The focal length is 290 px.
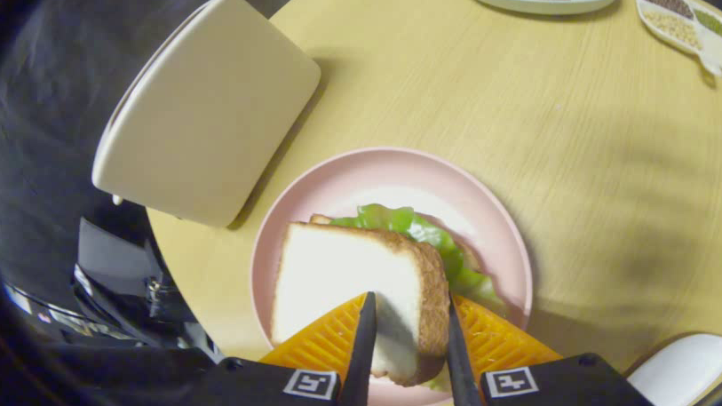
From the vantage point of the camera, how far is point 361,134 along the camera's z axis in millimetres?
253

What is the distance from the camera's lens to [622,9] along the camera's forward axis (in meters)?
0.145

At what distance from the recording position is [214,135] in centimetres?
23.2

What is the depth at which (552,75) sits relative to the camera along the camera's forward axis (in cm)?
17.9

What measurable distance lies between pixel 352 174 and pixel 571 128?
170 mm

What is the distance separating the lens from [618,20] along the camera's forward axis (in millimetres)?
148

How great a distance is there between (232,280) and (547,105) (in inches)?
13.85

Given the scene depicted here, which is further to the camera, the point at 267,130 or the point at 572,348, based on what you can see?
the point at 267,130

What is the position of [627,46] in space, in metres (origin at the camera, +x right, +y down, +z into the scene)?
(0.238, -0.167, 0.143)

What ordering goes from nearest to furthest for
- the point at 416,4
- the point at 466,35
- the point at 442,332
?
the point at 442,332
the point at 466,35
the point at 416,4

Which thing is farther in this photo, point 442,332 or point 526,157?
point 526,157

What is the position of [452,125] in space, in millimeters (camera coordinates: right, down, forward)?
(70, -69, 212)

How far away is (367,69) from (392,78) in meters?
0.041

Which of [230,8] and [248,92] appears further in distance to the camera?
[248,92]

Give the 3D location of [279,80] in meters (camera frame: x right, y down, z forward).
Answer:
(-0.084, -0.132, 0.252)

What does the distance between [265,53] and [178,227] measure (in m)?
0.316

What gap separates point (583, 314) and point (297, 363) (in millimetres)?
163

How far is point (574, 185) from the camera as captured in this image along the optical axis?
154 millimetres

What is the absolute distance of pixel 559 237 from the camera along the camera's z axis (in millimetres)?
151

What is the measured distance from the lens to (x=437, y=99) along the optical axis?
22.6 centimetres

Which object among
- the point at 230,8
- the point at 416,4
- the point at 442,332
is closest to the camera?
the point at 442,332

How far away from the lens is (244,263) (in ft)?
0.924

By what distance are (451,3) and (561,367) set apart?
1.275 feet
